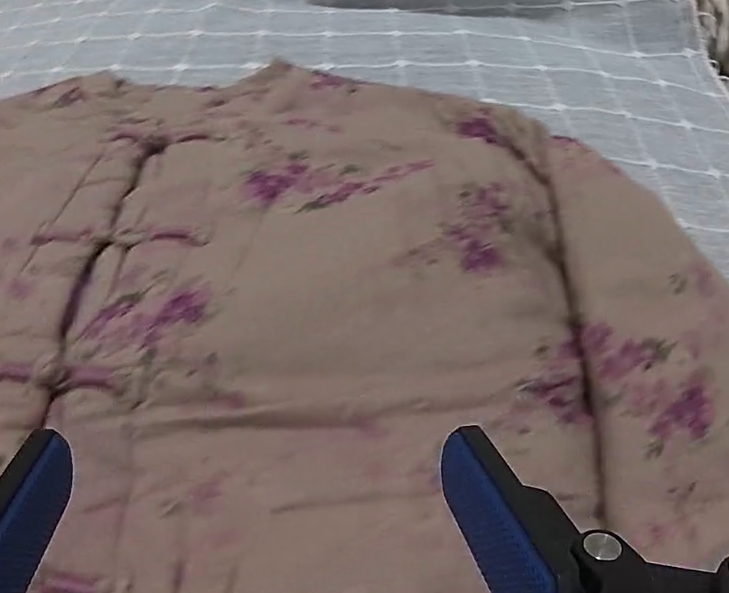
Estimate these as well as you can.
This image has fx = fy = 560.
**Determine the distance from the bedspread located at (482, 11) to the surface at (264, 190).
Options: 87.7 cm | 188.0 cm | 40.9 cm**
40.9 cm

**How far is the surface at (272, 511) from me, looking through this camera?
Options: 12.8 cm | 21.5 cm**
21.5 cm

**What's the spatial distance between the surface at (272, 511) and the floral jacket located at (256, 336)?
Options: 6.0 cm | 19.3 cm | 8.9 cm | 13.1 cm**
8.9 cm

